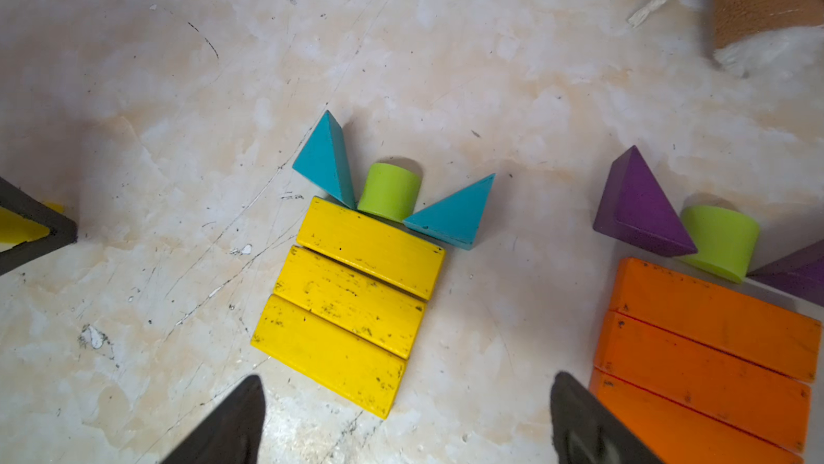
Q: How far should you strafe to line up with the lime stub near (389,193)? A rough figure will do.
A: left: 1 centimetre
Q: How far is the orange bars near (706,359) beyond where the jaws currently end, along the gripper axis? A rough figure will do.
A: 6 centimetres
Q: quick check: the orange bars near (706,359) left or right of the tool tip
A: right
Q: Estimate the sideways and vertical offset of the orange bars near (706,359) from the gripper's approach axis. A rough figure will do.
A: right: 15 centimetres, down: 6 centimetres
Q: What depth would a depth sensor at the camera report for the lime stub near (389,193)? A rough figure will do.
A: 22 centimetres
